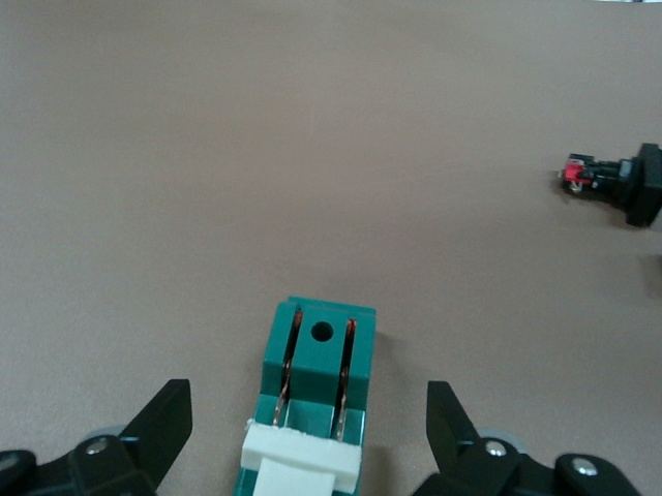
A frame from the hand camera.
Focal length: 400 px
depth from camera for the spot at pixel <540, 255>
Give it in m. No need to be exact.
0.25 metres

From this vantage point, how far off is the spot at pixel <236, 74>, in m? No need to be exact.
0.38 metres

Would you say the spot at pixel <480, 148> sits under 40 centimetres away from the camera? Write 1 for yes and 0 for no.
1

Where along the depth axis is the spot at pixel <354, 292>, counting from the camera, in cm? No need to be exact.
23 centimetres

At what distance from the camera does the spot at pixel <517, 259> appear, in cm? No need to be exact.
25 centimetres

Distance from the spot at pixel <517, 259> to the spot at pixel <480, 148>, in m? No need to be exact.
0.11 metres

